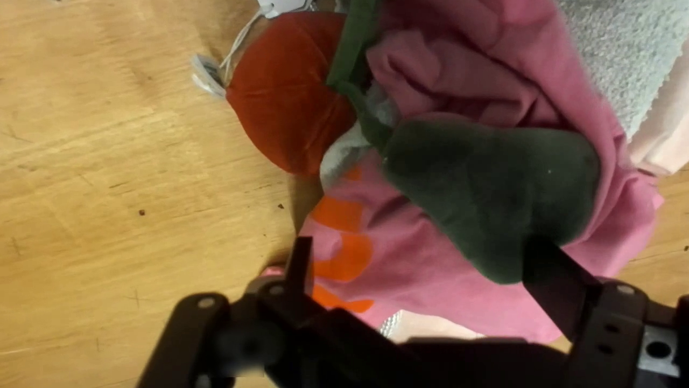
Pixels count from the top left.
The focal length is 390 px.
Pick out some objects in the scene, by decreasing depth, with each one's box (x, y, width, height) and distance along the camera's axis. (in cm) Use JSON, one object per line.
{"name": "orange plush ball", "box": [227, 12, 129, 163], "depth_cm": 17.8}
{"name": "gray towel", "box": [320, 82, 80, 109], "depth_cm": 17.7}
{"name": "gray towel", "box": [557, 0, 132, 138], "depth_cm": 15.8}

